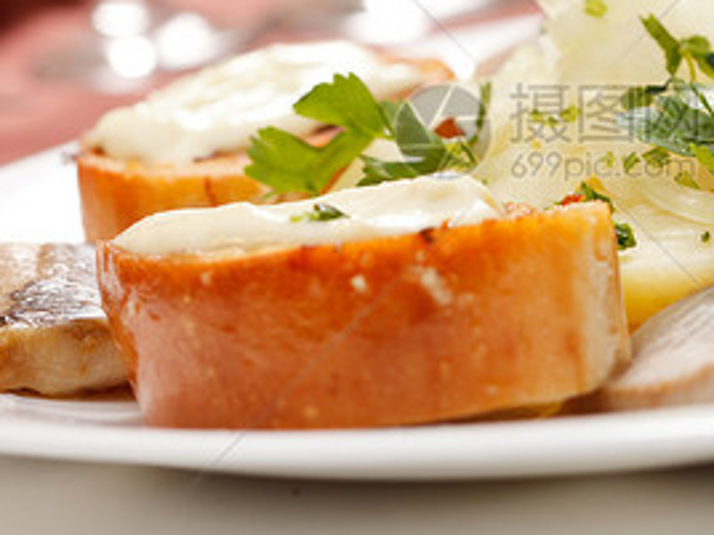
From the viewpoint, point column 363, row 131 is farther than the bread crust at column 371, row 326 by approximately 6 cm.
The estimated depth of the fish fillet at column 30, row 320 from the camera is 43 cm.
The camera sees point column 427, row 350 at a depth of 39 cm.
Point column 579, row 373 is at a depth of 39 cm.
